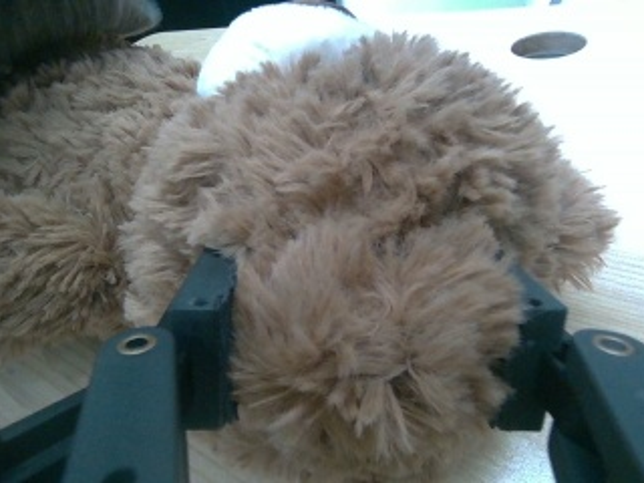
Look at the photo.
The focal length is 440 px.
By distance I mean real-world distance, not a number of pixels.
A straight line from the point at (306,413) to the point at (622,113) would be twenty-seven centimetres long.
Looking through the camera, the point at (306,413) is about seven centimetres away.
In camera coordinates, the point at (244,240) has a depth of eight centimetres.
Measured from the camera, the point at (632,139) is twenty-three centimetres away.
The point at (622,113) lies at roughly twenty-five centimetres from the camera.
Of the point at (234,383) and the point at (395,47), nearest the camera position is the point at (234,383).
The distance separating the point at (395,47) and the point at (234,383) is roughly eight centimetres.
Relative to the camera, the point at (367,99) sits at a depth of nine centimetres.
